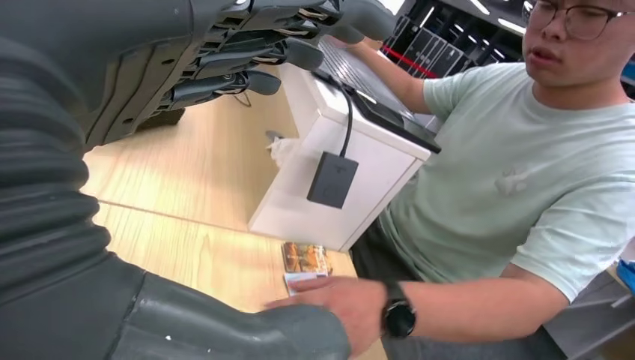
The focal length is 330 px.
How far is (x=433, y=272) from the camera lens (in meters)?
0.688

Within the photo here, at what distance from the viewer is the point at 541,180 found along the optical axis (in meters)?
0.537

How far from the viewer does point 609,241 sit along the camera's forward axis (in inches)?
17.90

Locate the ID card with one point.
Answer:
(303,259)

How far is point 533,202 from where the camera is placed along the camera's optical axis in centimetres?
54.3

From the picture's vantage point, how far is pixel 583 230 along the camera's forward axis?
1.523ft

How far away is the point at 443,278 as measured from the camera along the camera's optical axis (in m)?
0.678

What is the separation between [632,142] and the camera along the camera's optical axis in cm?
47.7

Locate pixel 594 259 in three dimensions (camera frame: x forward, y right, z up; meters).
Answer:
(0.455, 0.394, -0.109)

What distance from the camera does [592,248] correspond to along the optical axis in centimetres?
45.4

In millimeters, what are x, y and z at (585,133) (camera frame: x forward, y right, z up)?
(512, 427, 79)
